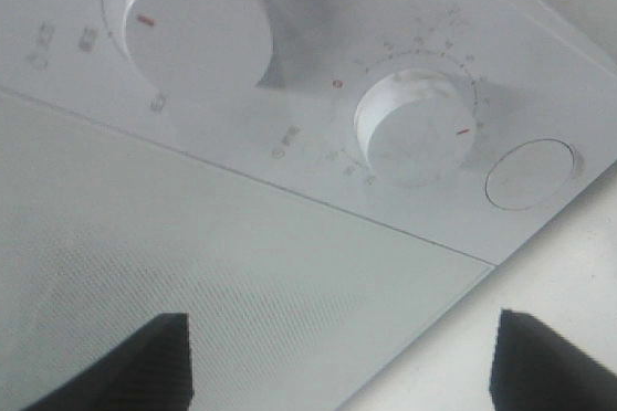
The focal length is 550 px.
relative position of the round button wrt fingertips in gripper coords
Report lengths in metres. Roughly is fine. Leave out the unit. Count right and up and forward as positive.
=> [+0.08, +0.01, +0.10]
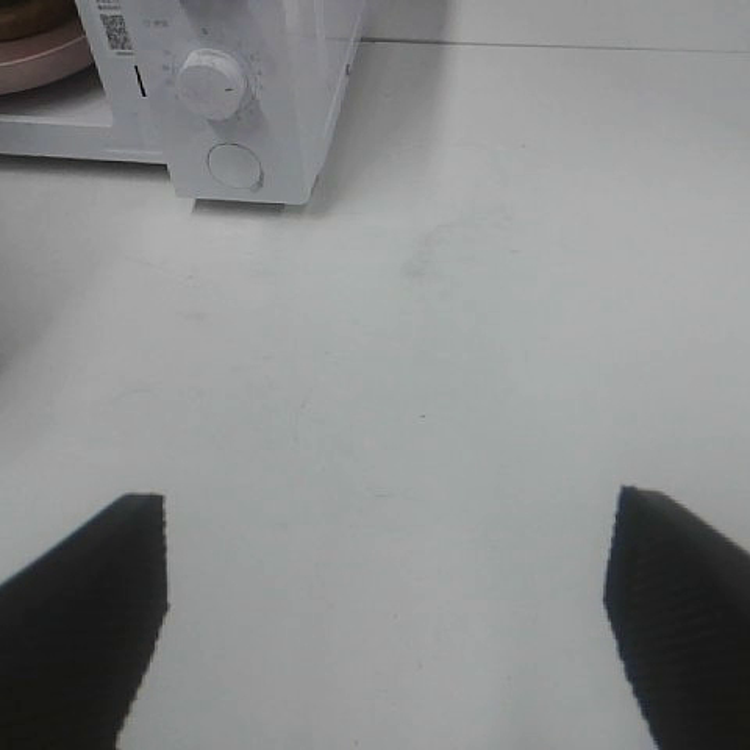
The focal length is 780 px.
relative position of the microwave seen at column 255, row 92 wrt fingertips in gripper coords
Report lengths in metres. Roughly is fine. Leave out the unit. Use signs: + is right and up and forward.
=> [-0.07, +0.05, +0.38]
